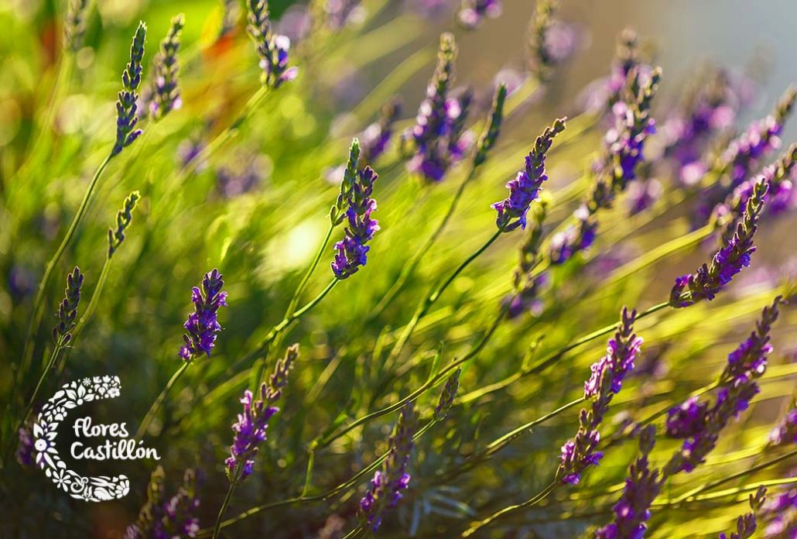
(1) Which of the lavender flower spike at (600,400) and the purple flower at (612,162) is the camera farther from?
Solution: The purple flower, by depth.
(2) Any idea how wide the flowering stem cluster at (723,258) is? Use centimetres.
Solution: 1.1 cm, roughly.
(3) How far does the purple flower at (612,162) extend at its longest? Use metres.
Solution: Maybe 0.088 m.
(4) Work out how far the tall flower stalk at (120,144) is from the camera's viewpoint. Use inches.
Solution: Roughly 18.0 in.
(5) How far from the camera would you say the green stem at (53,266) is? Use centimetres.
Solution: 46.5 cm.
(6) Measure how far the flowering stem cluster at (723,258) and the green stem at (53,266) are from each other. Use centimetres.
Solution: Somewhere around 24.5 cm.
